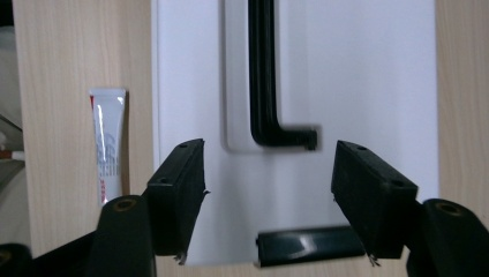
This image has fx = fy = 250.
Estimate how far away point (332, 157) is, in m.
0.142
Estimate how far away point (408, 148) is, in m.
0.154
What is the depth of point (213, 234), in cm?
13.6
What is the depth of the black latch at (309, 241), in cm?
14.8
